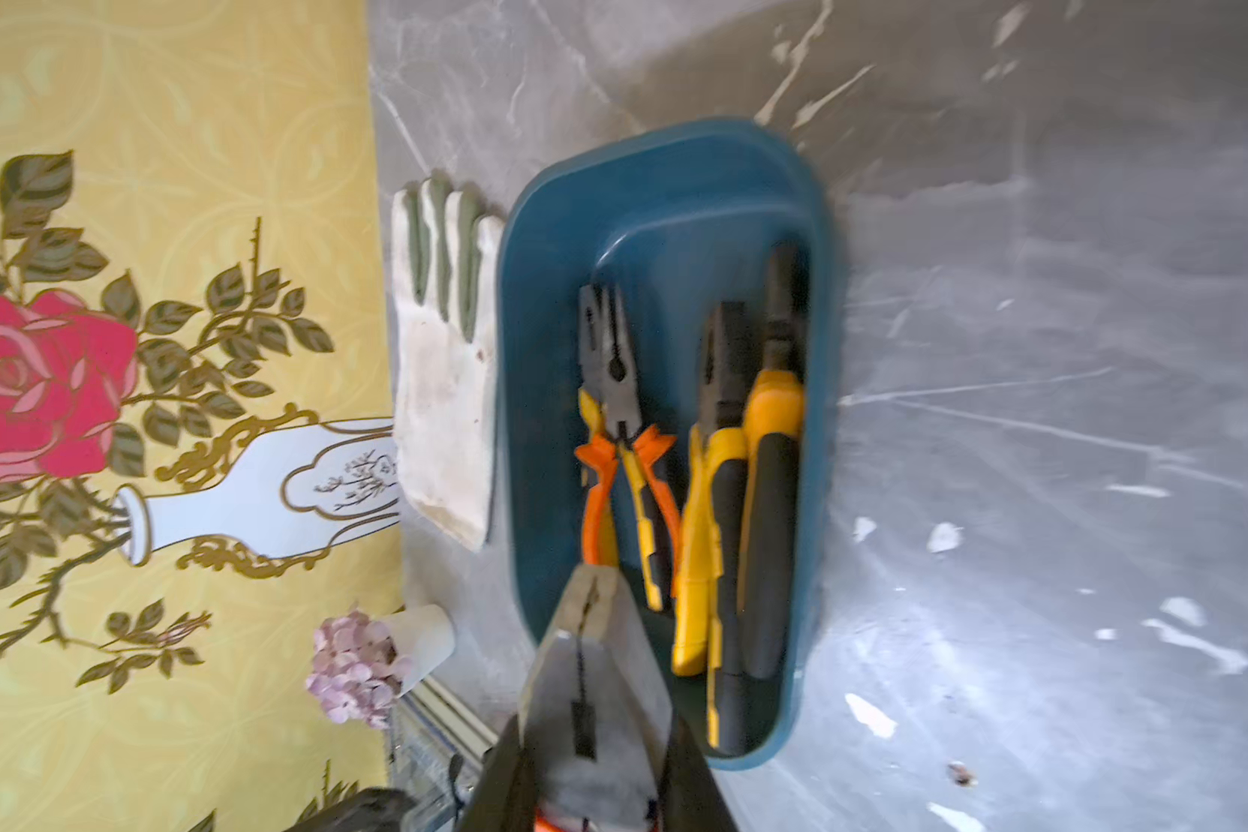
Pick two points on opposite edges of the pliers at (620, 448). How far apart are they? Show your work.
Actual size ≈ 5.2 cm
Opposite edges: (575, 452), (672, 445)
Size in the image = sqrt((672 - 575)^2 + (452 - 445)^2) = 97 px
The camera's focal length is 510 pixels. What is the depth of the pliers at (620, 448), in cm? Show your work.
Depth = focal length * actual size / size in the image = 510 * 5.2 / 97 = 27.3 cm
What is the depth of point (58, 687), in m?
0.40
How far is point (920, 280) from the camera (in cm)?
19.7
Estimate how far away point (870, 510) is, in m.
0.22
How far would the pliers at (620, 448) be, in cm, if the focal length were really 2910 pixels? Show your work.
Depth = focal length * actual size / size in the image = 2910 * 5.2 / 97 = 156.0 cm
